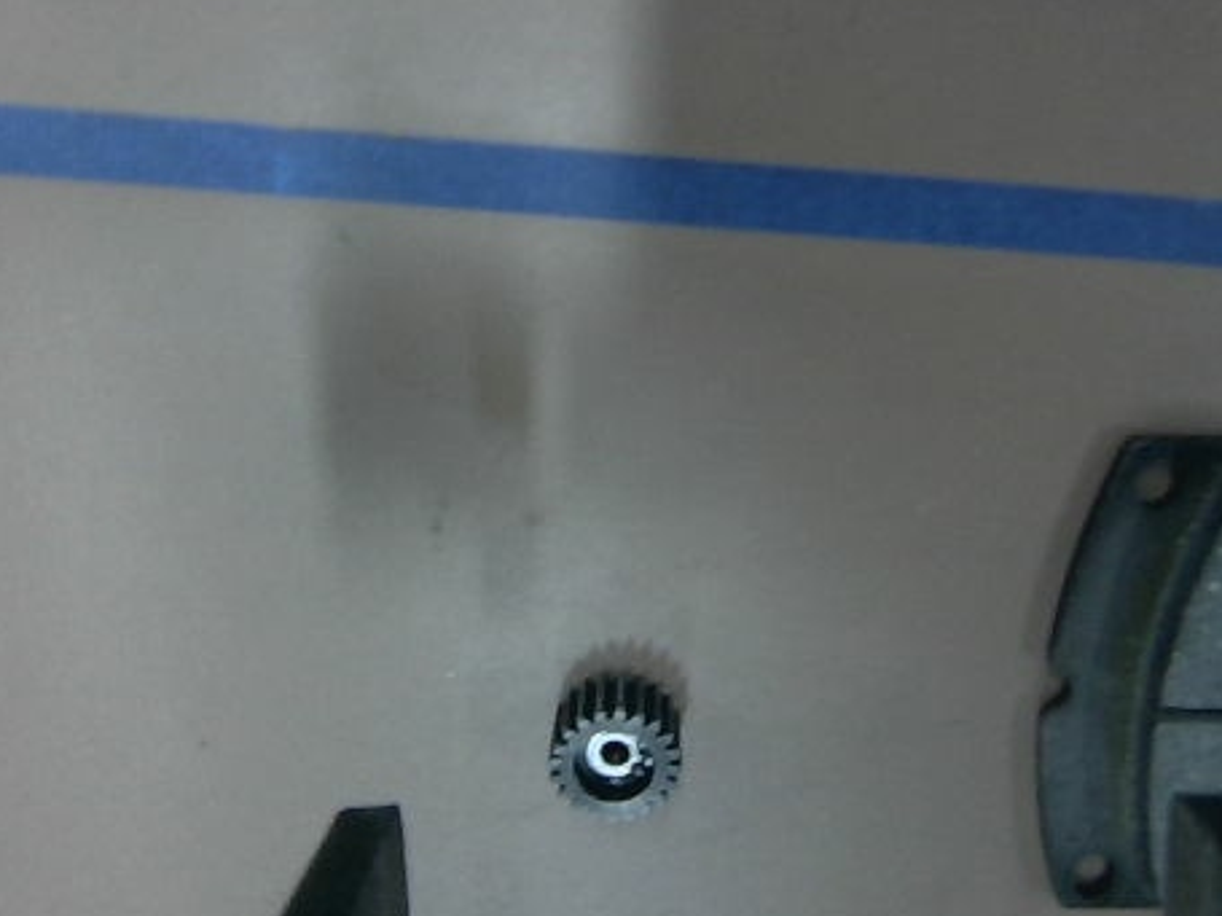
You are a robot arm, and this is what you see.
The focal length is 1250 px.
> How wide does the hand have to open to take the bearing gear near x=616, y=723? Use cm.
Approximately 2.1 centimeters.
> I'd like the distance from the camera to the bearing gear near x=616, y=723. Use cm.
20.0 centimeters, roughly.
